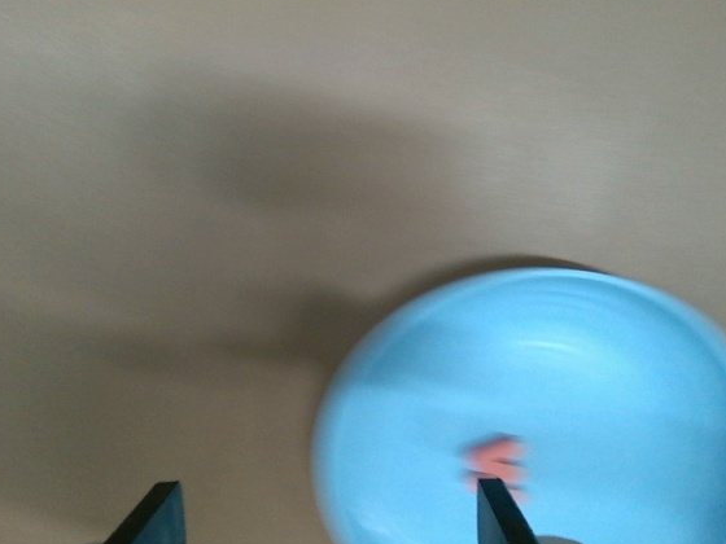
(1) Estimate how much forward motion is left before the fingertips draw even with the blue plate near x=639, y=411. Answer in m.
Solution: Around 0.070 m forward.
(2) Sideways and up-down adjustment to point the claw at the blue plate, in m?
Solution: 0.141 m right and 0.001 m up.
